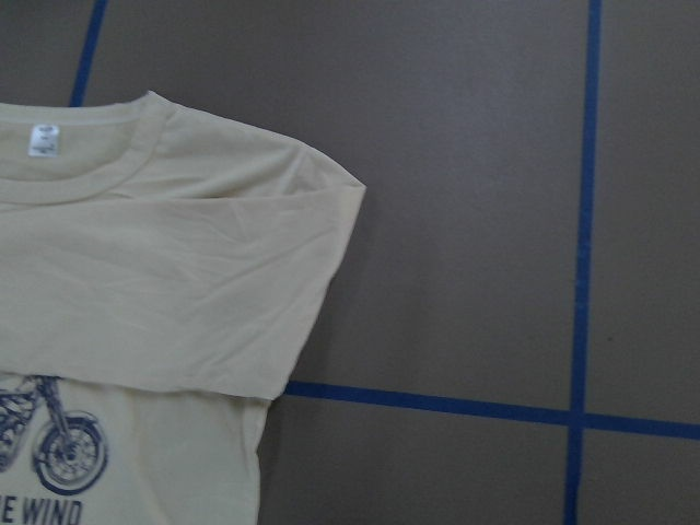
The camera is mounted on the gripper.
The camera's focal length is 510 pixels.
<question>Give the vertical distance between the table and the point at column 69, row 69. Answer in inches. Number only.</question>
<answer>0.0</answer>
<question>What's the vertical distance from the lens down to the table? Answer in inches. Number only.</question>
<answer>14.3</answer>
